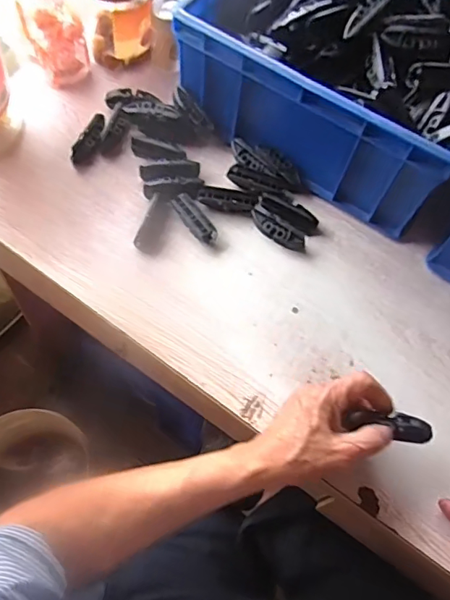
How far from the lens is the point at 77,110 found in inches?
26.20

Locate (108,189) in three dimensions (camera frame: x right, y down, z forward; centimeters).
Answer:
(-14.4, -12.9, 59.5)

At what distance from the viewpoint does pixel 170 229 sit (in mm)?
569

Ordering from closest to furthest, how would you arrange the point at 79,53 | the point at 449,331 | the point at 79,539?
the point at 79,539 < the point at 449,331 < the point at 79,53

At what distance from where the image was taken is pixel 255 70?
0.56 meters

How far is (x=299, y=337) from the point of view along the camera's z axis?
523 millimetres

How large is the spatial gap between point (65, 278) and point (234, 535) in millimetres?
375

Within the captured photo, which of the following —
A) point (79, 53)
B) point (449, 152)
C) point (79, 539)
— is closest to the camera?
point (79, 539)

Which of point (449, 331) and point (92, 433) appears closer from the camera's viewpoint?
point (449, 331)

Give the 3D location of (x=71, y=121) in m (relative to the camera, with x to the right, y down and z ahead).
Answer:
(-0.205, -0.228, 0.653)

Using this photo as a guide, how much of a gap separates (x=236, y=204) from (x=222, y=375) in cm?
21.1

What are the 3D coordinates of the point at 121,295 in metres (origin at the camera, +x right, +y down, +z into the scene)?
(-0.117, -0.001, 0.527)

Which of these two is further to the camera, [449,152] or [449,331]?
[449,331]

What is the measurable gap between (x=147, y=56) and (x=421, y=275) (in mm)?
466

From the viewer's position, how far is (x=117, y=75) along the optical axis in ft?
2.31

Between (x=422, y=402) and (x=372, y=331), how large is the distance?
3.53 inches

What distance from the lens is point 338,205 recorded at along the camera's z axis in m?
0.62

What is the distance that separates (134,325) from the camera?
0.51 meters

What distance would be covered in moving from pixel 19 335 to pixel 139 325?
0.85 meters

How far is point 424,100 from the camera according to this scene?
0.57m

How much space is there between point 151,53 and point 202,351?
43.9 centimetres

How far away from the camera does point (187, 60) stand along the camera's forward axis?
23.45 inches

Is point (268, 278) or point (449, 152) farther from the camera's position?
point (268, 278)
